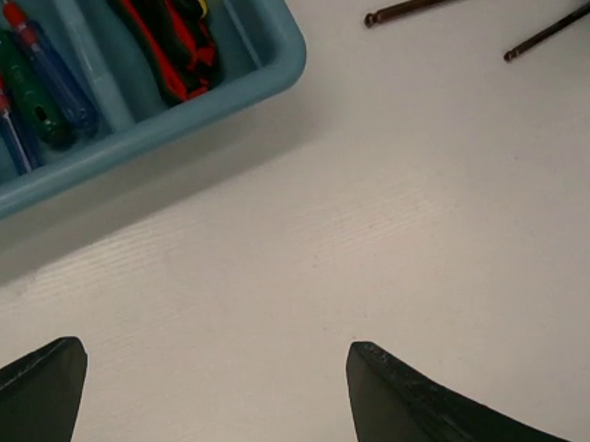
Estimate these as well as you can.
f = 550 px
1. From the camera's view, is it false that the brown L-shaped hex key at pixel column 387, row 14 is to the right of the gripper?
no
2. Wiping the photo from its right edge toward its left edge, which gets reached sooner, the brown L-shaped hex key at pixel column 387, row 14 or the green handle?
the brown L-shaped hex key
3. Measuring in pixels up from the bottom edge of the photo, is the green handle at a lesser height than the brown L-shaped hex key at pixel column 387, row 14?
yes
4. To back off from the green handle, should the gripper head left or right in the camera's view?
right
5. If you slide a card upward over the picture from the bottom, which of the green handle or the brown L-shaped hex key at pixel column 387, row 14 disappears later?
the brown L-shaped hex key
